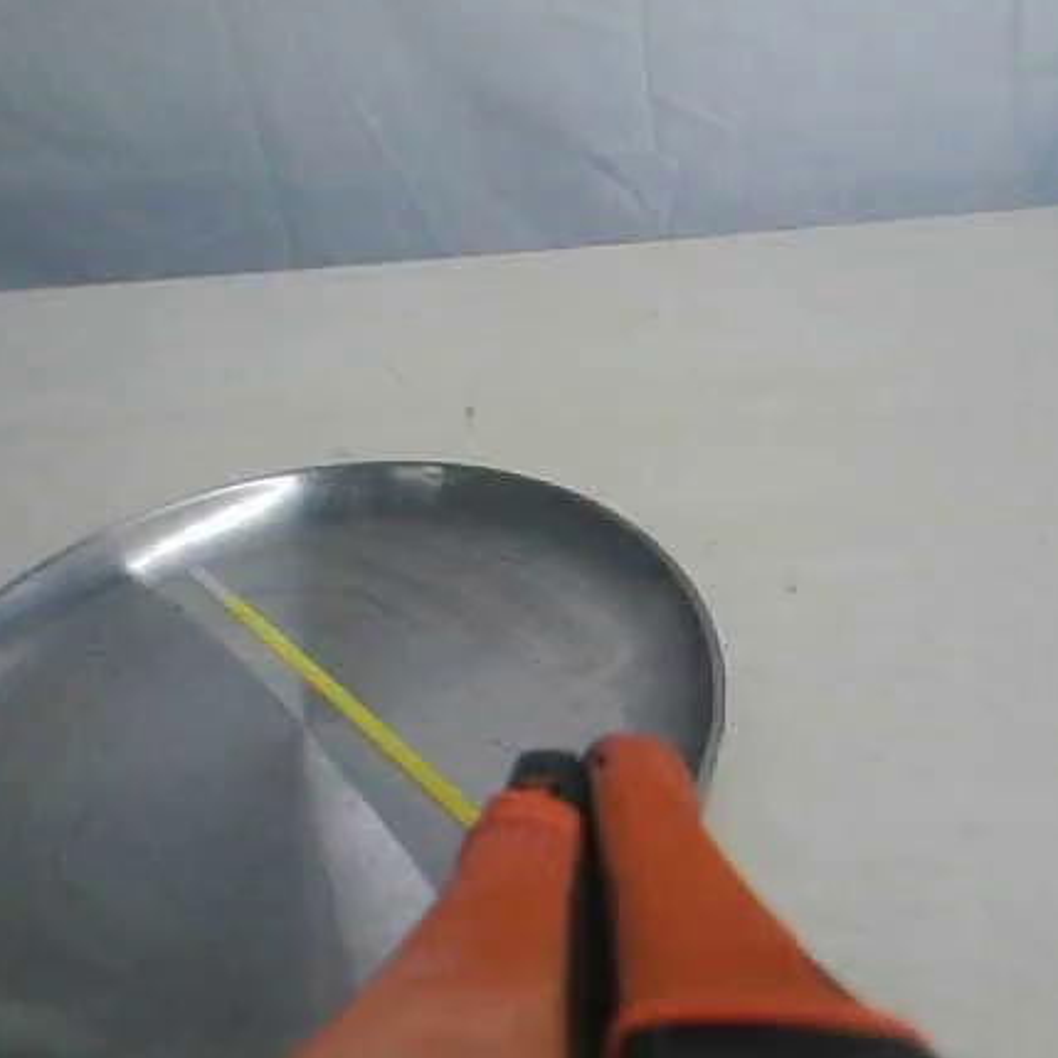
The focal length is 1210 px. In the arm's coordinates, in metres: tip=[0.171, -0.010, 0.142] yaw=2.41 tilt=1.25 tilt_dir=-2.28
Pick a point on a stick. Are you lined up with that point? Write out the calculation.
Stick: pixel (336, 701)
Going straight down, the gripper lands: below the image
Error right in the image ≈ -0.086 m
Error up in the image ≈ 0.190 m
Image right, in the arm's axes = (cos(yaw), sin(yaw)) = (cos(2.41), sin(2.41)) = (-0.744, 0.668)
Image up, in the arm's axes = (-sin(yaw), cos(yaw)) = (-0.668, -0.744)
Move = error right × image right + error up × image up = -0.086 × (-0.744, 0.668) + 0.190 × (-0.668, -0.744) = (-0.063, -0.199) m
Target = tip + move = (0.171, -0.010) + (-0.063, -0.199) = (0.108, -0.209) m
Length of the move = √((-0.063)² + (-0.199)²) = 0.209 m
Lined up (within 0.02 m)? 0.209 ≥ 0.02, so no
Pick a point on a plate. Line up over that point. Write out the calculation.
Plate: pixel (13, 837)
Going straight down, the gripper lands: below the image
Error right in the image ≈ -0.170 m
Error up in the image ≈ 0.143 m
Image right, in the arm's axes = (cos(yaw), sin(yaw)) = (cos(2.41), sin(2.41)) = (-0.744, 0.668)
Image up, in the arm's axes = (-sin(yaw), cos(yaw)) = (-0.668, -0.744)
Move = error right × image right + error up × image up = -0.170 × (-0.744, 0.668) + 0.143 × (-0.668, -0.744) = (0.031, -0.220) m
Target = tip + move = (0.171, -0.010) + (0.031, -0.220) = (0.202, -0.230) m
Length of the move = √(0.031² + (-0.220)²) = 0.222 m
Lined up to begin with (within 0.02 m)? 0.222 ≥ 0.02, so no
